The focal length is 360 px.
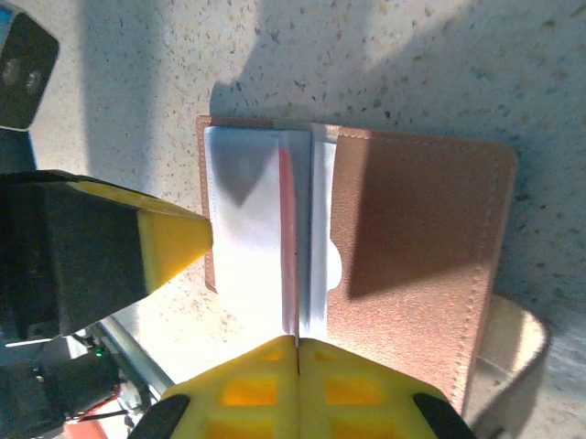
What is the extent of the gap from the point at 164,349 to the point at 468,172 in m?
0.316

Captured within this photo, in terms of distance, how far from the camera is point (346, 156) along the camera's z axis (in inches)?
4.78

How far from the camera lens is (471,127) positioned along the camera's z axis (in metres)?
0.102

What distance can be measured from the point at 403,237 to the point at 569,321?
49mm

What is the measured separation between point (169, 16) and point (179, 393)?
0.675 feet

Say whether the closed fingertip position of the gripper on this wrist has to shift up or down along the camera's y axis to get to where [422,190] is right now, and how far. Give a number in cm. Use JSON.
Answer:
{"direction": "up", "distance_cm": 4.4}

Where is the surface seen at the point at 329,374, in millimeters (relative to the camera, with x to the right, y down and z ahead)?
(7, 30, 70)

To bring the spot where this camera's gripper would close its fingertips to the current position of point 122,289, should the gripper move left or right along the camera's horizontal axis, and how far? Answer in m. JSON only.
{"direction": "left", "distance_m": 0.069}

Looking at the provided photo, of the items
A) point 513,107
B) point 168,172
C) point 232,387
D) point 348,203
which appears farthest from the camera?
point 168,172

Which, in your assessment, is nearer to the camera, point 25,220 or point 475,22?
point 475,22

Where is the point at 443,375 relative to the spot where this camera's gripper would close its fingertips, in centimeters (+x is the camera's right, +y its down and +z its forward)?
(4.7, 1.5, 2.3)

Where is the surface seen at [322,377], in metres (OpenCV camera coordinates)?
(0.006, 0.030, 0.069)

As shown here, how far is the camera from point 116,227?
0.137m

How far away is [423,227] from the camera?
0.108 metres

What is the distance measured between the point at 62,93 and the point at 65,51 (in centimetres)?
5.2

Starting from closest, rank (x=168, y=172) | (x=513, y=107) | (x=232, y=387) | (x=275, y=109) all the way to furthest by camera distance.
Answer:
(x=232, y=387) < (x=513, y=107) < (x=275, y=109) < (x=168, y=172)

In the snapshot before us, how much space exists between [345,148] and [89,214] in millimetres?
97

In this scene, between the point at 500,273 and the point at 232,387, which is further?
the point at 500,273

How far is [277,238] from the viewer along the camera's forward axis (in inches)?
5.90

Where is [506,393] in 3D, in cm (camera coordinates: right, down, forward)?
(6.7, 5.4, 11.2)

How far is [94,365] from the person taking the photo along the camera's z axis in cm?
43.3

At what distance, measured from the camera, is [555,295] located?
9.7 centimetres

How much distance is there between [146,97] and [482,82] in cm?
21.2

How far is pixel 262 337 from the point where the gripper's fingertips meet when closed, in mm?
119

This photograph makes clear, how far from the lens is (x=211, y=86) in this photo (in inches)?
7.30

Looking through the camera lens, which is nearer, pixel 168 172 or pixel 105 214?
pixel 105 214

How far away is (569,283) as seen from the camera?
0.094 metres
